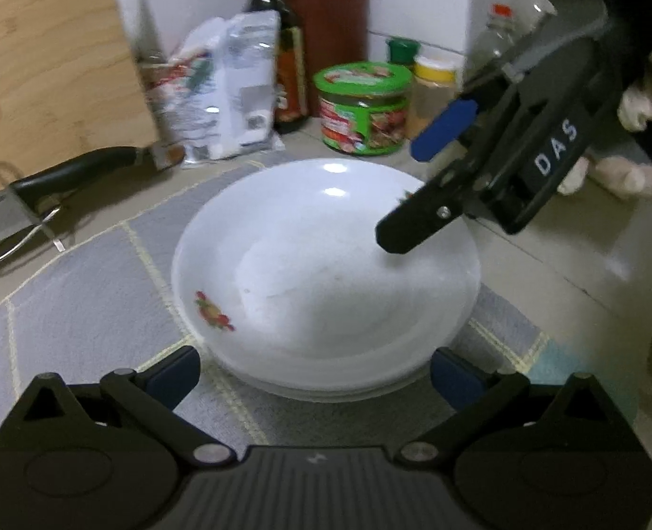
Looking at this photo, is point (108, 254) farther from the camera than point (261, 90)? (yes/no)
no
the depth at point (102, 316) (centimeters)? Leave out the unit.
22.4
What's the distance between point (231, 28) and point (108, 254) (centimeters)? Leave out the unit.
24.5
In this picture, how far from the camera is point (488, 42) (centimeters)? Leave out the unit.
28.8
please estimate depth for point (231, 28)
(Unit: centimeters) Leave out the unit.
28.3
What is the depth value of point (104, 281) (centimeters)? Leave out the unit.
24.8
From point (261, 90), how far is point (102, 316) (centimeters)? Leave out the unit.
26.2
How far apart, point to point, are point (104, 281) and point (142, 186) (centimeters)? Leave out the unit.
14.1
